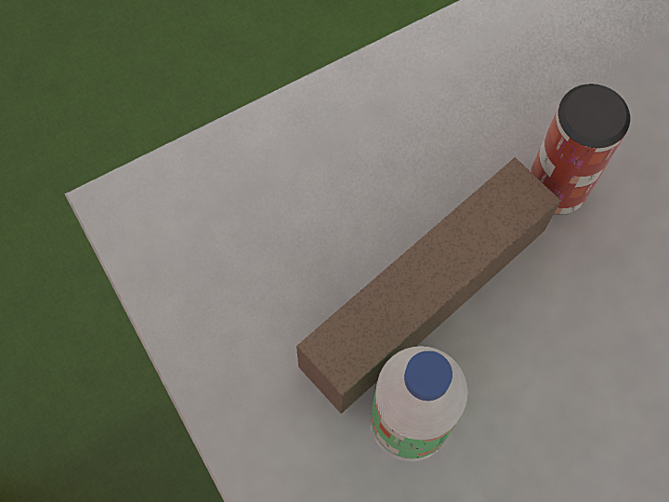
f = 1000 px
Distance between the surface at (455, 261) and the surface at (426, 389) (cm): 15.5 cm
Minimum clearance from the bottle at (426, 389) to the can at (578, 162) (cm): 18.3 cm
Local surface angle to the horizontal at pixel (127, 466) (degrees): 0 deg
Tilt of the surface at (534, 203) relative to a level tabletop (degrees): 0 deg
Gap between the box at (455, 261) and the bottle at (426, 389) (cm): 0.9 cm
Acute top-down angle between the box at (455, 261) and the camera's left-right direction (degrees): 42 deg
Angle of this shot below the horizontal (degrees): 69 deg
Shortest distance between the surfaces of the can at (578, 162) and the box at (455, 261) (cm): 1.0 cm
